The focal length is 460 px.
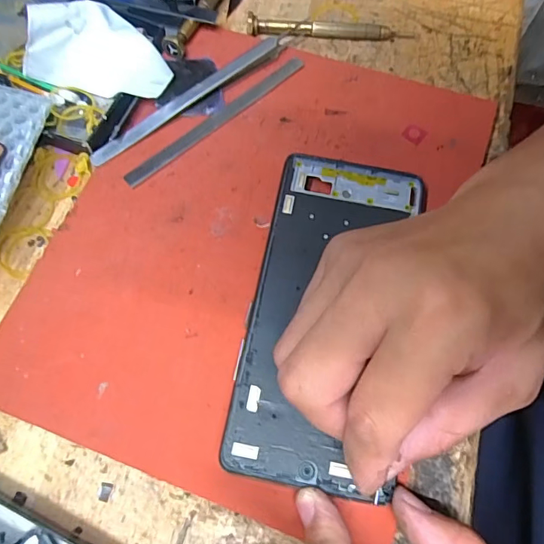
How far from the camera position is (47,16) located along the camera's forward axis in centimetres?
25.1

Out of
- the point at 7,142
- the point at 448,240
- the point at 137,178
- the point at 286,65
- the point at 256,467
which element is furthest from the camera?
the point at 286,65

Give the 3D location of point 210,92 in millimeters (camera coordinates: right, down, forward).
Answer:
(-36, -105, 265)

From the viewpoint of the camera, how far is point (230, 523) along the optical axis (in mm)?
197

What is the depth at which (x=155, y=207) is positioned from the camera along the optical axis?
24.5cm

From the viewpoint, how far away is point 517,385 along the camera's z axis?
0.168 m

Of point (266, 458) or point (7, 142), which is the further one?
point (7, 142)

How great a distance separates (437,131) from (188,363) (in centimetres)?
18.7

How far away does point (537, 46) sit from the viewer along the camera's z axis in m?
0.445

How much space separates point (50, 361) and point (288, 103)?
0.618ft

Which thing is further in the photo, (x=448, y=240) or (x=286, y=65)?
(x=286, y=65)

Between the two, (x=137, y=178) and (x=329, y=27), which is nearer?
(x=137, y=178)

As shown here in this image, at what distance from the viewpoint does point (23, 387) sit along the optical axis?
0.690 feet

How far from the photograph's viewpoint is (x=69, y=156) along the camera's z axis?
10.19 inches

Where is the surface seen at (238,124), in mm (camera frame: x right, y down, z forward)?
(-19, -85, 263)

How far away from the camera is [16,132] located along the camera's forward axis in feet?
0.720

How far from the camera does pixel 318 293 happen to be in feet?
0.599

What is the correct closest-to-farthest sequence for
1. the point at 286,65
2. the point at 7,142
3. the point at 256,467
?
the point at 256,467 < the point at 7,142 < the point at 286,65

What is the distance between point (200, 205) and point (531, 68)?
0.417 metres

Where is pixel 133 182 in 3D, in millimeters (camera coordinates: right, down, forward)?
(-76, -49, 249)

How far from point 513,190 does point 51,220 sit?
0.226 meters

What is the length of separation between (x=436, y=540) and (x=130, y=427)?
133 mm

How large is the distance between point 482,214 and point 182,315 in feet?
0.461
